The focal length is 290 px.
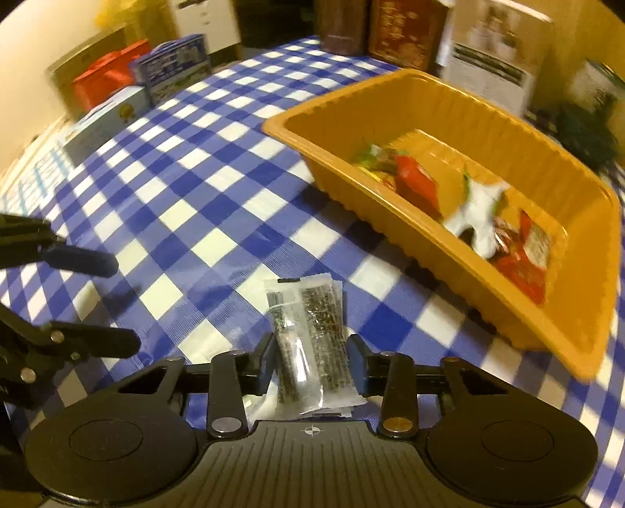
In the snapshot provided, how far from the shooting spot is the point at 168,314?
187 mm

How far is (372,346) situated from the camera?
0.174 m

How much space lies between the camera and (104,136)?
57.2 centimetres

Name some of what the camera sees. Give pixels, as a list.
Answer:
- orange tray (508, 305)

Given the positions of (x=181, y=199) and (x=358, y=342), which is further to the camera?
(x=181, y=199)

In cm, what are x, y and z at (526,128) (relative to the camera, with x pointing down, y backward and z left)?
(-13.7, -20.1, -20.8)

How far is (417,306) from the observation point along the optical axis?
18.6 centimetres

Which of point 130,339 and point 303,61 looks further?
point 303,61

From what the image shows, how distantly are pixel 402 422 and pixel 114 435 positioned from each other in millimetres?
64

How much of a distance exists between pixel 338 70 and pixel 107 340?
0.459 metres

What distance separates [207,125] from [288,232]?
199mm

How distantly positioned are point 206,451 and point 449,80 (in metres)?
0.488

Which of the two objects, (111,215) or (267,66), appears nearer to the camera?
(111,215)

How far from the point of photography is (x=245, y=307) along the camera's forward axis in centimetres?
19.1

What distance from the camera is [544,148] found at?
0.639 feet

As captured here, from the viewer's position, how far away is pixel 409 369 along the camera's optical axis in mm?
81

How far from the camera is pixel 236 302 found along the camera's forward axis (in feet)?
0.633

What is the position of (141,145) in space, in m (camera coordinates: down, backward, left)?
(-0.155, -0.295, 0.213)
